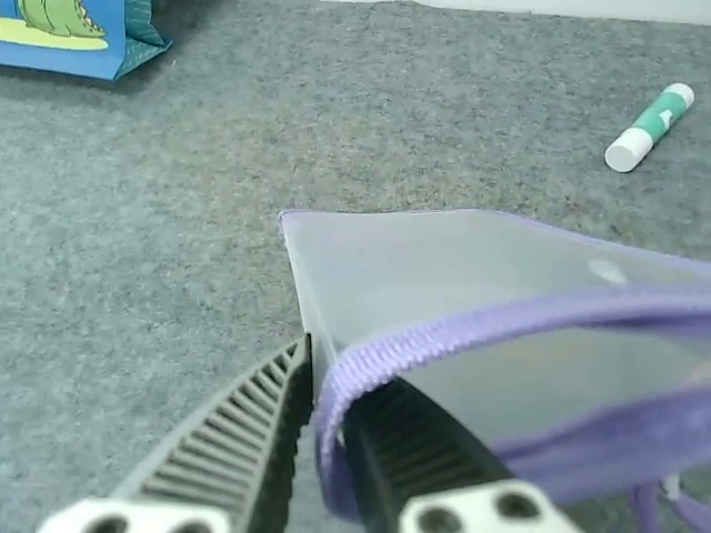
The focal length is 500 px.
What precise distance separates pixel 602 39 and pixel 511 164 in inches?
6.84

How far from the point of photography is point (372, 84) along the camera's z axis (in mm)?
405

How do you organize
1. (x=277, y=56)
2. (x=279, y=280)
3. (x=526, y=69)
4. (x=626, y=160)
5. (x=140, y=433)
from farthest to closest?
(x=277, y=56), (x=526, y=69), (x=626, y=160), (x=279, y=280), (x=140, y=433)

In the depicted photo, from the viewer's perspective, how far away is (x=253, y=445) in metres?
0.091

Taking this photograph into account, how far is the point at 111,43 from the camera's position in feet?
1.350

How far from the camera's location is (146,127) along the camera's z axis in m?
0.391

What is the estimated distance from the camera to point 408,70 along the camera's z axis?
413 mm

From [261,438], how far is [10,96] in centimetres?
46.8

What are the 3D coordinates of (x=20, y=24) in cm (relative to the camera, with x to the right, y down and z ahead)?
(-28.6, -20.8, 42.7)

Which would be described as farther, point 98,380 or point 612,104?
point 612,104

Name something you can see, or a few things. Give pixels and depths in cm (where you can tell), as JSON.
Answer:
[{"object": "pouch", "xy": [478, 289]}, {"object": "blue printed box", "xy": [78, 33], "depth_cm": 41.6}]

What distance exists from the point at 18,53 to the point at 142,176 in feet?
0.629

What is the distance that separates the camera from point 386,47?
0.435 m

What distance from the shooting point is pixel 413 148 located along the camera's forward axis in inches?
14.14

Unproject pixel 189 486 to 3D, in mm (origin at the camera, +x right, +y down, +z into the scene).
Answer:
(-27, 36, 82)

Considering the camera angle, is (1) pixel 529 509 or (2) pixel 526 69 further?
(2) pixel 526 69

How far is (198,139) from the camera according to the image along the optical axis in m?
0.380

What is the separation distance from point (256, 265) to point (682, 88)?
321mm
